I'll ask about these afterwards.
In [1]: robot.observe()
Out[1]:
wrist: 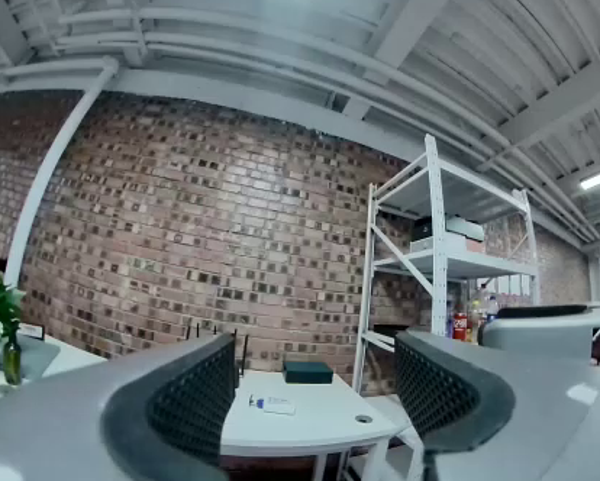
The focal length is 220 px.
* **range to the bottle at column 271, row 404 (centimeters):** 68
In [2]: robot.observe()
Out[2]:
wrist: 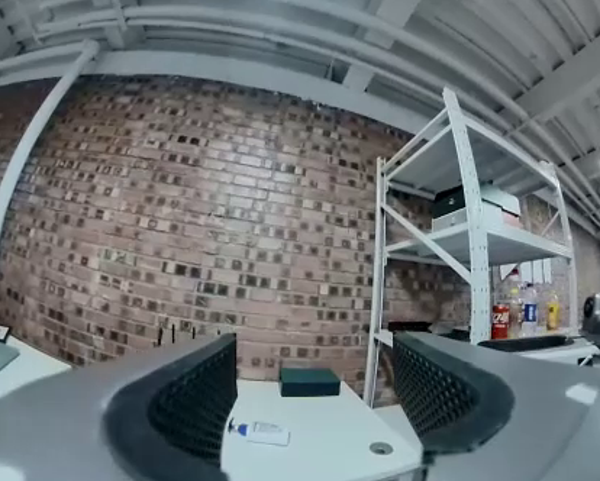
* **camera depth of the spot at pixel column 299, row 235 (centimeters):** 105
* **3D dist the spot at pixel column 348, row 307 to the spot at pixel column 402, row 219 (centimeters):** 49
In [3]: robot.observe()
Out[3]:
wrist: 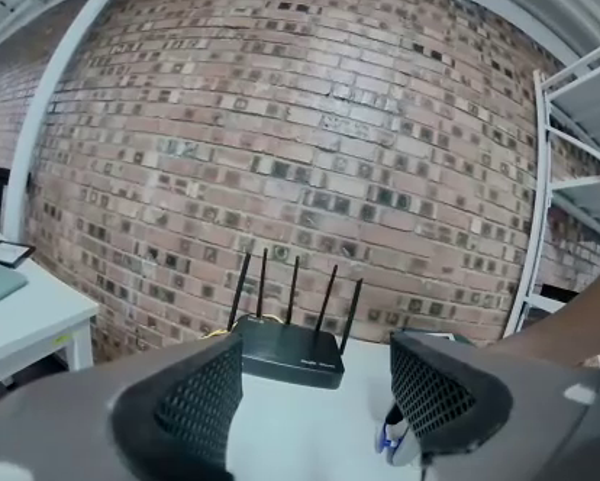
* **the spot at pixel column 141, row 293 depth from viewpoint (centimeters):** 67
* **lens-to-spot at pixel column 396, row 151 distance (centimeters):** 59
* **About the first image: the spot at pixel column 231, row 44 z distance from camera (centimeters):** 104
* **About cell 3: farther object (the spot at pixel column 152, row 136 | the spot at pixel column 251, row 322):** spot at pixel column 152, row 136
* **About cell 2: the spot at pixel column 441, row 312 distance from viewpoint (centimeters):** 112
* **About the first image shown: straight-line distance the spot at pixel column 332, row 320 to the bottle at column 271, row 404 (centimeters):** 63
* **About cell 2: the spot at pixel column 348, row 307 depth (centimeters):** 103
